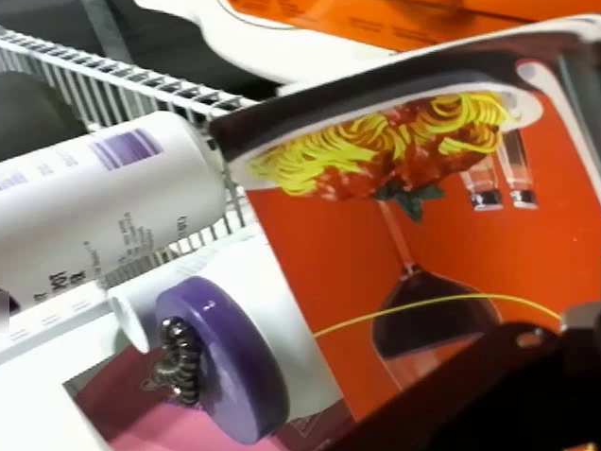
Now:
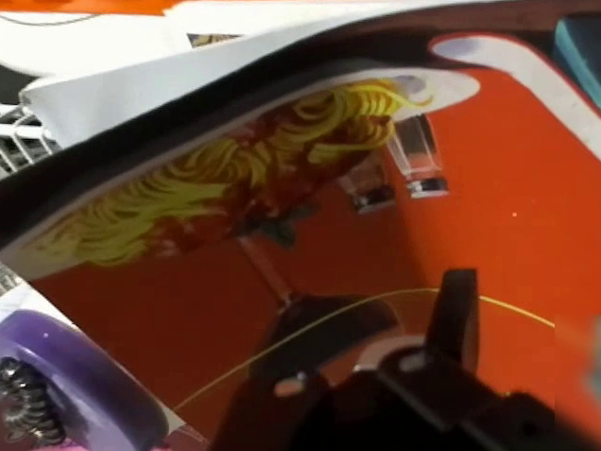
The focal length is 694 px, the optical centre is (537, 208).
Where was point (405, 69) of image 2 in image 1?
moved
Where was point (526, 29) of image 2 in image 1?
moved
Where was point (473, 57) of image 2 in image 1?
moved
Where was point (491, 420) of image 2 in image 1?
on the gripper
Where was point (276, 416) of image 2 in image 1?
on the gripper
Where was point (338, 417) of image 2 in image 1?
on the gripper
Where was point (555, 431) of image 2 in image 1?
on the gripper
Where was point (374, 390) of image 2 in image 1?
on the gripper
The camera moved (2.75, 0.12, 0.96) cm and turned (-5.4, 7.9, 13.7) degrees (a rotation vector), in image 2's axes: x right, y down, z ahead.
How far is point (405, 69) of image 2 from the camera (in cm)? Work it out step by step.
Match in image 1: it moved, so can't triangulate
Depth ≈ 17.8 cm
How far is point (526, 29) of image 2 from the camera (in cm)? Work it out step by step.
Match in image 1: it moved, so can't triangulate
Depth ≈ 16.2 cm
